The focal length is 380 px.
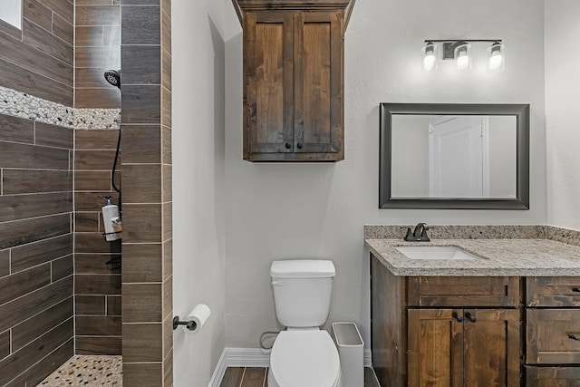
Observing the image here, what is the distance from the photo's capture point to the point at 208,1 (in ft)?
7.20

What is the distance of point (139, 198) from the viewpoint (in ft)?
4.42

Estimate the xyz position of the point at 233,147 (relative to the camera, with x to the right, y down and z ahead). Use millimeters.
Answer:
(-394, -322, 2617)

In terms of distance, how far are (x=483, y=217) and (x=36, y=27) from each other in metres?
2.92

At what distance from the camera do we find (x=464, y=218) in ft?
8.48

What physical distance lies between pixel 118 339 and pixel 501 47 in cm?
310

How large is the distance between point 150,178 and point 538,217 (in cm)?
253

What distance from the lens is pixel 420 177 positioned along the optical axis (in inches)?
100

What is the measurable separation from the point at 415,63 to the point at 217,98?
136 centimetres

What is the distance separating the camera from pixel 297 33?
2.23 m

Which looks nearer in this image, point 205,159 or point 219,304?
point 205,159

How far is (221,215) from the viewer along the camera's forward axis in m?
2.51

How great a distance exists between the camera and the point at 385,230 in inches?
101

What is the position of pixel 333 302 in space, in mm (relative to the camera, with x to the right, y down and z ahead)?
(300, 759, 2623)

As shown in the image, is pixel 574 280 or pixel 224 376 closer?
pixel 574 280

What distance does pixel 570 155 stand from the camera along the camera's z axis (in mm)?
2340

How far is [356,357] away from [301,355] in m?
0.46

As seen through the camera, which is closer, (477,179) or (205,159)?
(205,159)

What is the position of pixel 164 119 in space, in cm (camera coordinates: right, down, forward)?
(-46, -27, 138)

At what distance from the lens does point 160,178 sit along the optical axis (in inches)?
53.2

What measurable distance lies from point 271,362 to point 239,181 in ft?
4.00
